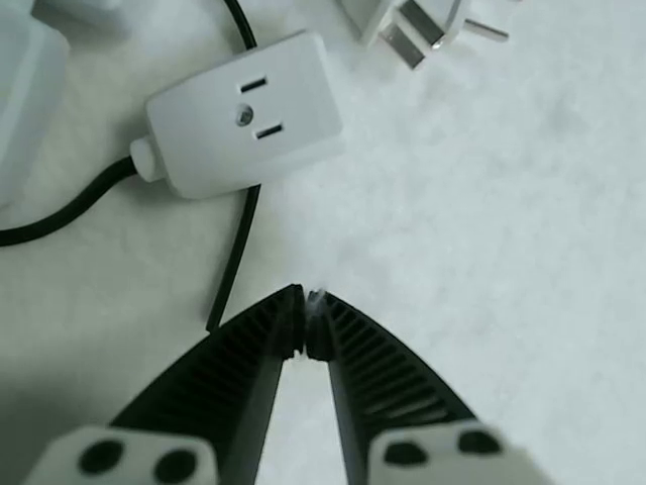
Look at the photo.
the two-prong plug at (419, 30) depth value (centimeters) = 12.9
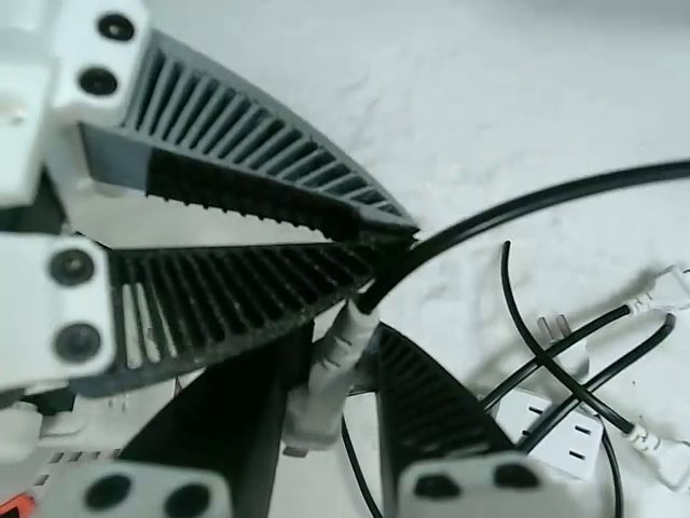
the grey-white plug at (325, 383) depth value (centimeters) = 11.8
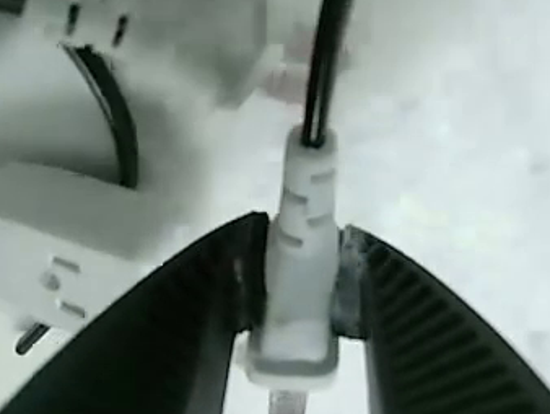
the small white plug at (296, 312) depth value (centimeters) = 11.8
